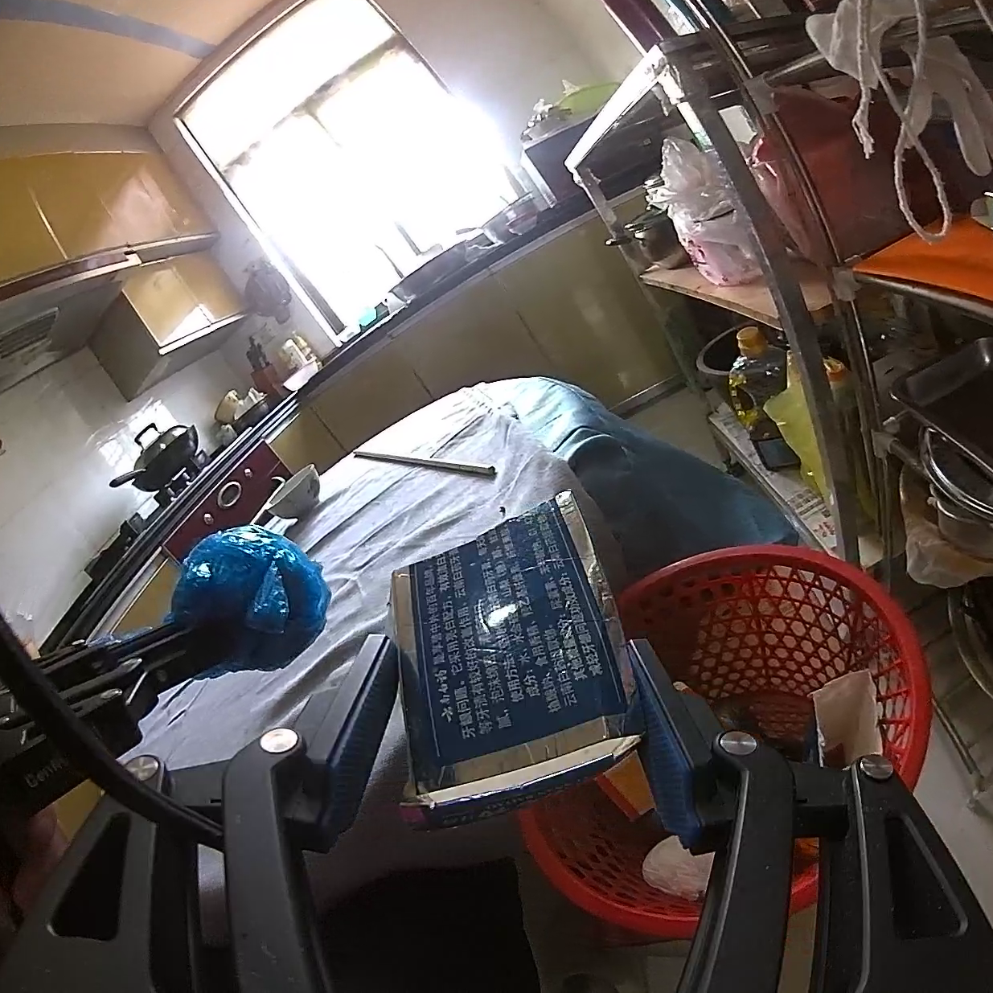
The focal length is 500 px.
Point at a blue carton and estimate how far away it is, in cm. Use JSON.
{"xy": [514, 668], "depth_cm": 10.1}
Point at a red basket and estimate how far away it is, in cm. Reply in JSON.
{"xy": [742, 621], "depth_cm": 31.7}
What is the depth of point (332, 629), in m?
0.424
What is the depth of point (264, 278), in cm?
200.1
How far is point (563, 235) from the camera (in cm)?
143.6
